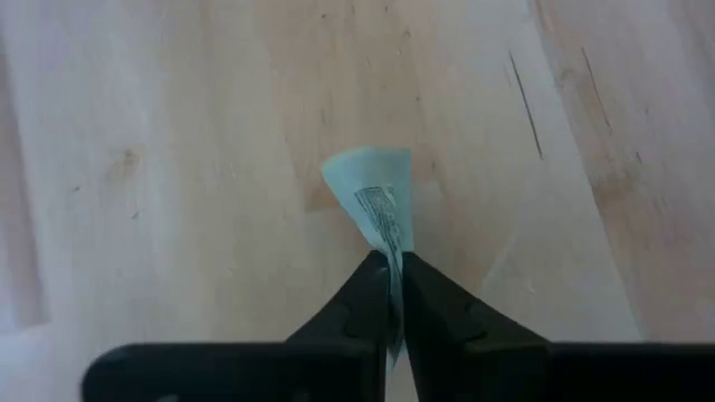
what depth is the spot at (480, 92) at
11.7 cm
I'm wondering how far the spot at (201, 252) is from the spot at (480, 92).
10.3 cm
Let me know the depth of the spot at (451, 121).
11.6 cm
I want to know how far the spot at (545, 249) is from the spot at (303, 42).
10.3 cm
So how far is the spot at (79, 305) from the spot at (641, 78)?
19.5 cm
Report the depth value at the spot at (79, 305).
11.3 cm
